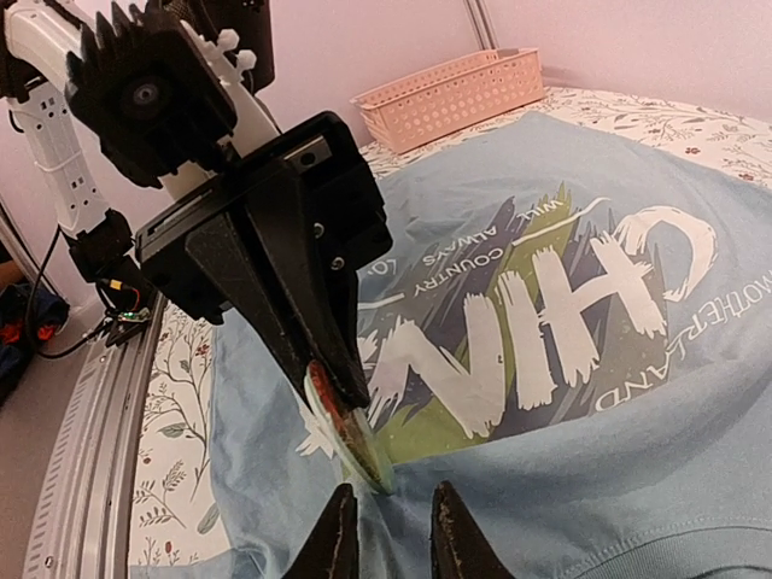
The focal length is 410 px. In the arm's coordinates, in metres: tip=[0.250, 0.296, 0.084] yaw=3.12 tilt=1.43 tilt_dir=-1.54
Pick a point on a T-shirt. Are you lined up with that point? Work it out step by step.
T-shirt: pixel (567, 306)
Spot straight below the gripper: (464, 574)
Error right in the picture ≈ 0.083 m
Error up in the picture ≈ 0.136 m
Picture right, in the arm's axes = (cos(yaw), sin(yaw)) = (cos(3.12), sin(3.12)) = (-1.000, 0.022)
Picture up, in the arm's axes = (-sin(yaw), cos(yaw)) = (-0.022, -1.000)
Move = error right × picture right + error up × picture up = 0.083 × (-1.000, 0.022) + 0.136 × (-0.022, -1.000) = (-0.086, -0.134) m
Target = tip + move = (0.250, 0.296) + (-0.086, -0.134) = (0.164, 0.162) m
Length of the move = √((-0.086)² + (-0.134)²) = 0.159 m
Lined up (within 0.02 m)? 0.159 ≥ 0.02, so no
